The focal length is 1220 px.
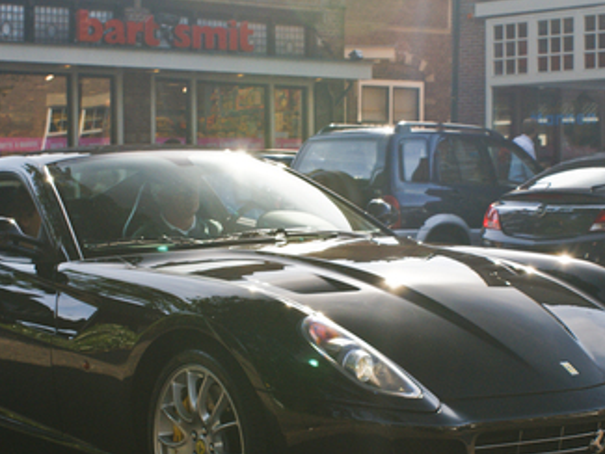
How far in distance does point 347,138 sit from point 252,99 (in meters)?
14.9

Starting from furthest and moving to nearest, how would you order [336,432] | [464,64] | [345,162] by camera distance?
[464,64], [345,162], [336,432]

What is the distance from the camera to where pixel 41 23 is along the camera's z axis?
24391mm

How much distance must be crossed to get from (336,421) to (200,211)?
180 cm

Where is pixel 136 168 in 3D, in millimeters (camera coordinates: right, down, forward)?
(-730, -258, 5401)

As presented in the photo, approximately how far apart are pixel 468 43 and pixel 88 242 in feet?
61.1

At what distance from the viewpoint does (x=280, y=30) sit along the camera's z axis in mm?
27489

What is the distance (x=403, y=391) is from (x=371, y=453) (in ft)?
0.72

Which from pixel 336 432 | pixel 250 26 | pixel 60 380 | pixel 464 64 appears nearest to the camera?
pixel 336 432

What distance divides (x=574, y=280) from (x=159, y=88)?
21.4 meters

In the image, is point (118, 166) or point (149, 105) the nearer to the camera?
point (118, 166)

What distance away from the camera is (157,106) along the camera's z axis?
84.6 ft

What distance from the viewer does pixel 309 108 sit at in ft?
91.9

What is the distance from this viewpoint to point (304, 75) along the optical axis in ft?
86.3

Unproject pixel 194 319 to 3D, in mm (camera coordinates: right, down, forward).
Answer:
(-367, 313, 4153)

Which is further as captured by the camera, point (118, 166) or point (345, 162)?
point (345, 162)

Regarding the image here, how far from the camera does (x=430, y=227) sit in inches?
455

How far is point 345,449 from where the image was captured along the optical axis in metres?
3.71

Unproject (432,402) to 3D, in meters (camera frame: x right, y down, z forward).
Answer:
(0.40, 0.54, 3.76)

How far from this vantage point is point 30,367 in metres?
4.86

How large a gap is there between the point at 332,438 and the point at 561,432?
2.46 feet

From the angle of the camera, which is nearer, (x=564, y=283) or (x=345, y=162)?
(x=564, y=283)

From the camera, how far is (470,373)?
392 cm
